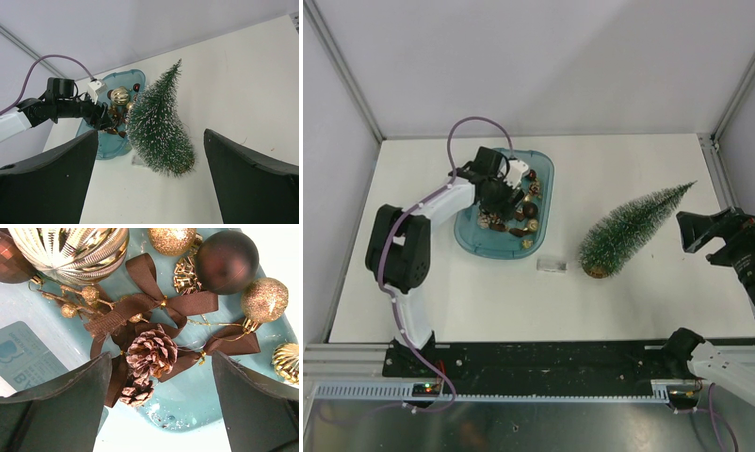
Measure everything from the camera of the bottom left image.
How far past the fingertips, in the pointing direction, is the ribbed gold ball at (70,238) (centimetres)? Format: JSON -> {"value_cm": 3.5}
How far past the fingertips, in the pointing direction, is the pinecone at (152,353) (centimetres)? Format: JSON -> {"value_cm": 1.1}
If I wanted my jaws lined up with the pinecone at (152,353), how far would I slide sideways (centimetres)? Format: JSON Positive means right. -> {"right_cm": -0.8}
